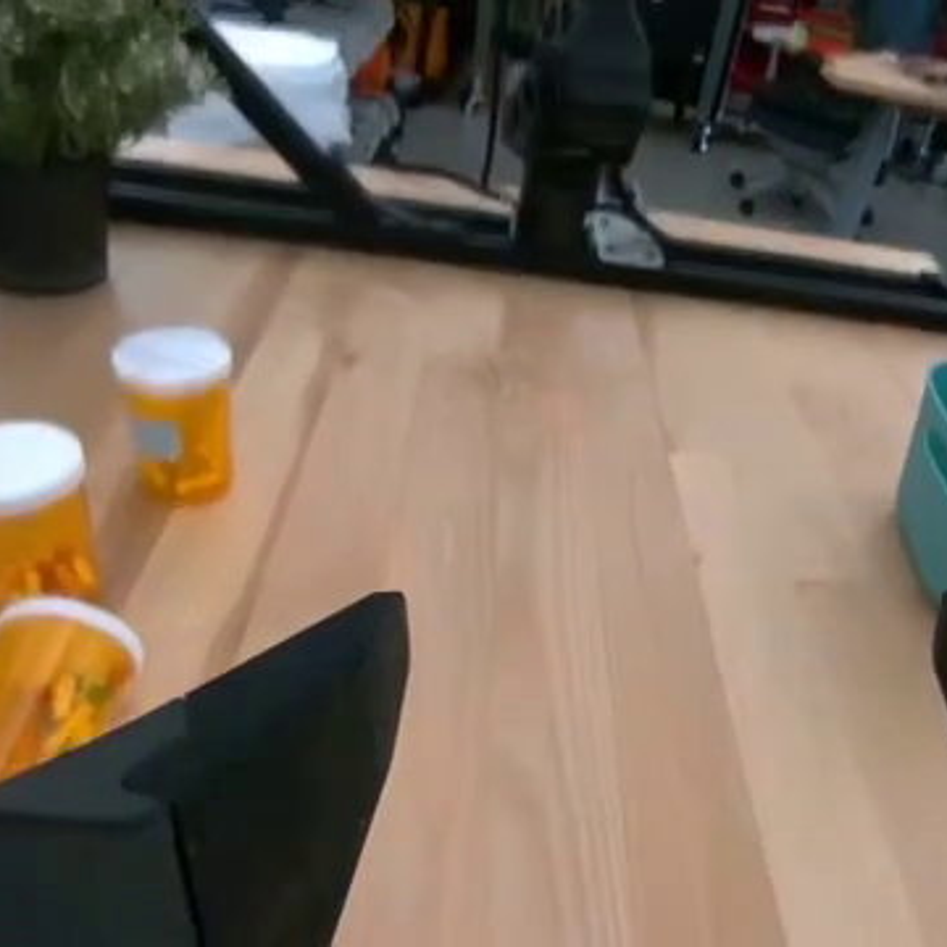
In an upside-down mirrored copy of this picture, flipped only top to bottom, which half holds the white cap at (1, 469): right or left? left
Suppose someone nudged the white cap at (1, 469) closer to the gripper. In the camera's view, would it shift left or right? right
